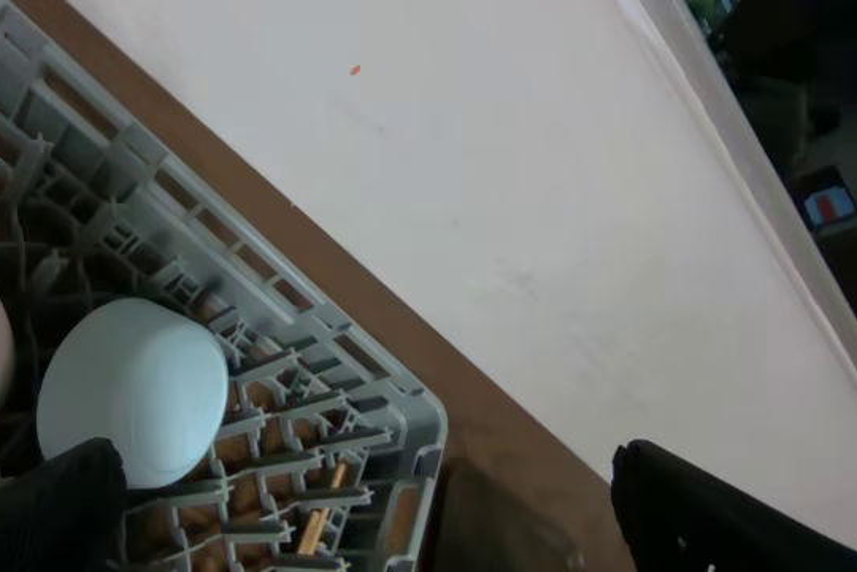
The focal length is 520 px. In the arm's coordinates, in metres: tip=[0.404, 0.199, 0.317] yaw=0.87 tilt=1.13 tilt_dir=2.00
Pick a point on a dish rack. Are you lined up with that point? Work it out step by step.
Dish rack: at (13, 173)
Spot straight below the gripper: (3, 533)
Error right in the image ≈ -0.063 m
Error up in the image ≈ 0.214 m
Image right, in the arm's axes = (cos(yaw), sin(yaw)) = (cos(0.87), sin(0.87)) = (0.645, 0.764)
Image up, in the arm's axes = (-sin(yaw), cos(yaw)) = (-0.764, 0.645)
Move = error right · image right + error up · image up = -0.063 · (0.645, 0.764) + 0.214 · (-0.764, 0.645) = (-0.204, 0.090) m
Goal = tip + move = (0.404, 0.199) + (-0.204, 0.090) = (0.200, 0.289) m
Distance to move = √((-0.204)² + 0.090²) = 0.223 m
Lined up (within 0.02 m)? 0.223 ≥ 0.02, so no
